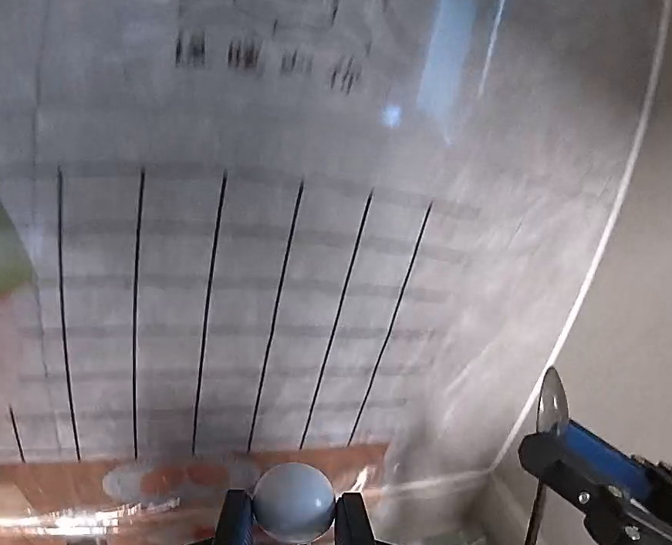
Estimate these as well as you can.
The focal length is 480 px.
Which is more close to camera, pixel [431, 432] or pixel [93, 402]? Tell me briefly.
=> Should be pixel [93, 402].
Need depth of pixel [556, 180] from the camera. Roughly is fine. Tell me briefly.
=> 313 mm from the camera.
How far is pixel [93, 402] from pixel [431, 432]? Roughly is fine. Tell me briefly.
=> About 270 mm, straight-line.
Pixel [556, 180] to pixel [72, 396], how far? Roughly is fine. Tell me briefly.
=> Estimated: 352 mm.
